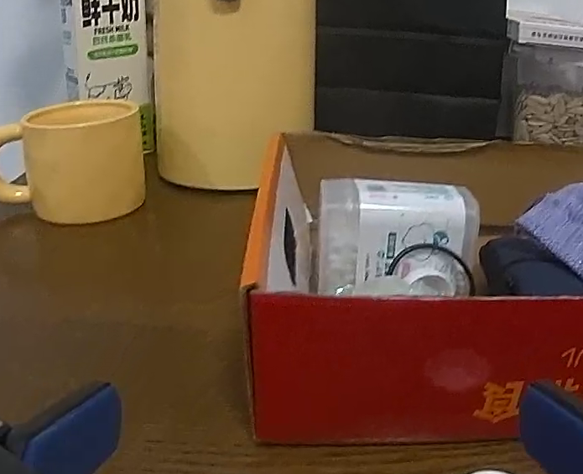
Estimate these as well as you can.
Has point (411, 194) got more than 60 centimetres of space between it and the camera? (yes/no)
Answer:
no
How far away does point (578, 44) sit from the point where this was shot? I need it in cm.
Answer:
53.7 centimetres
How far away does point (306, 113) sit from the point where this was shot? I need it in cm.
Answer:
53.1 centimetres
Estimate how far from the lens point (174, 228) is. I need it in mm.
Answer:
449 millimetres
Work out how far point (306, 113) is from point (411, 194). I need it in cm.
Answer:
23.4 centimetres
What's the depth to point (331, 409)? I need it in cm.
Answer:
23.0 centimetres
